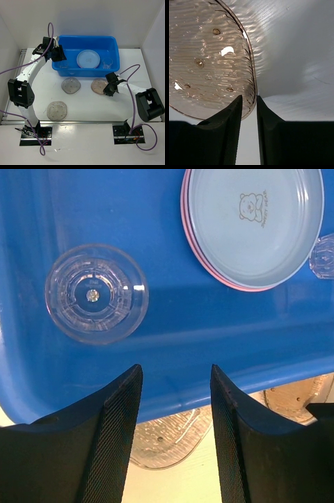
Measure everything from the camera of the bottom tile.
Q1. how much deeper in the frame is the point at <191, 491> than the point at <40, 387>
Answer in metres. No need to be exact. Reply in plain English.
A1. Roughly 0.21 meters.

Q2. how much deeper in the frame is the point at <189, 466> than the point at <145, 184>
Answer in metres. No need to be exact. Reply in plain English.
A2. Roughly 0.08 meters.

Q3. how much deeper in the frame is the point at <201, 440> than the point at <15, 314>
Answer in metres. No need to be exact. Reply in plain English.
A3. Roughly 0.22 meters.

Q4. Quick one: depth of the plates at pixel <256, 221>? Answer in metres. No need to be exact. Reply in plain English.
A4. 0.34 meters, roughly.

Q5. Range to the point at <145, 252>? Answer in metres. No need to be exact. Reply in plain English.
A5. Around 0.33 meters.

